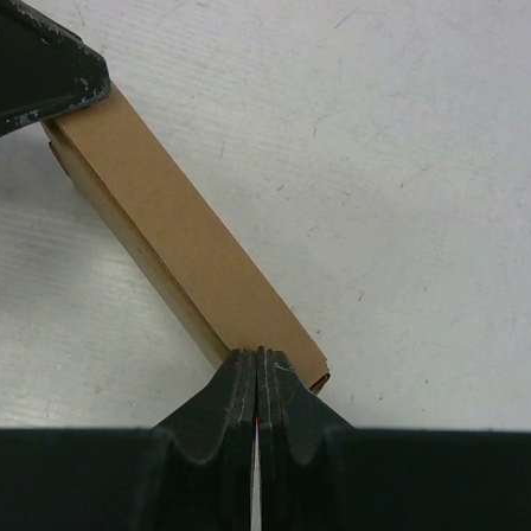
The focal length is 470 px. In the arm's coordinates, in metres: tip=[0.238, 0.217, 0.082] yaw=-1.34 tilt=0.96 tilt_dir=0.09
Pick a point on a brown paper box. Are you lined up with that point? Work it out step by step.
Brown paper box: at (180, 243)
Spot straight below the gripper: (249, 341)
Offset right in the image ≈ -0.022 m
Offset up in the image ≈ 0.031 m
Image right, in the arm's axes = (cos(yaw), sin(yaw)) = (cos(-1.34), sin(-1.34)) = (0.229, -0.973)
Image up, in the arm's axes = (-sin(yaw), cos(yaw)) = (0.973, 0.229)
Move = offset right × image right + offset up × image up = -0.022 × (0.229, -0.973) + 0.031 × (0.973, 0.229) = (0.025, 0.029) m
Target = tip + move = (0.238, 0.217) + (0.025, 0.029) = (0.263, 0.246) m
Length of the move = √(0.025² + 0.029²) = 0.038 m
Lined up (within 0.02 m)? 0.038 ≥ 0.02, so no
